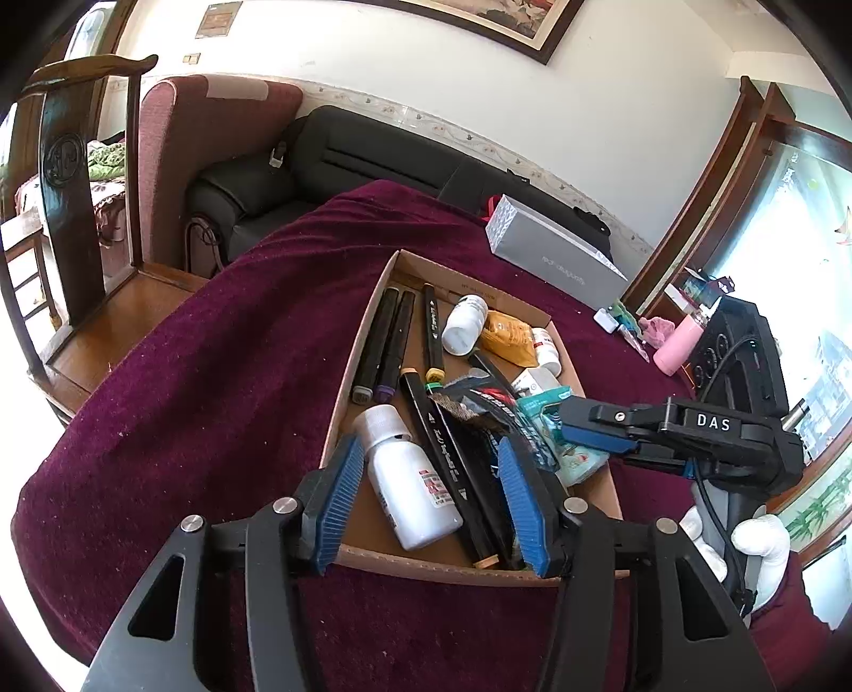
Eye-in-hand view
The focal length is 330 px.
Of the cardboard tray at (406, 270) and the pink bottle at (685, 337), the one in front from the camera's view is the cardboard tray.
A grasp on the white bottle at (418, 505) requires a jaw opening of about 3.2 cm.
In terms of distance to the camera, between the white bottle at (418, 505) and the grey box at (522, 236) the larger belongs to the grey box.
